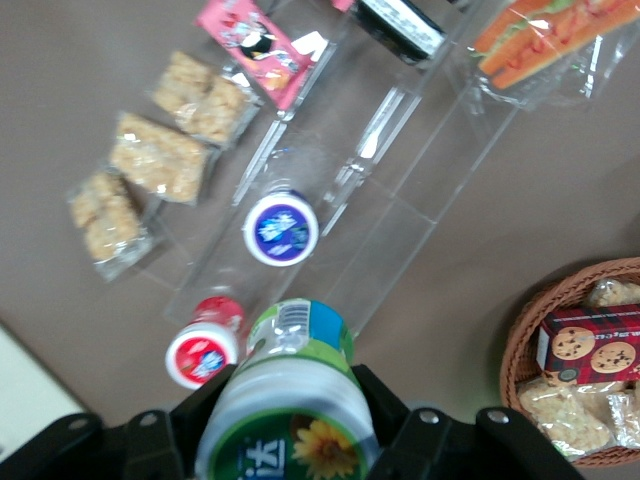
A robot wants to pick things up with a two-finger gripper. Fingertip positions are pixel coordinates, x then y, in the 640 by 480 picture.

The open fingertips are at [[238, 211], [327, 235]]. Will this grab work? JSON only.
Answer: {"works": true}

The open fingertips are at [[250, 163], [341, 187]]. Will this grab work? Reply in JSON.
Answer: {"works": false, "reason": "slips"}

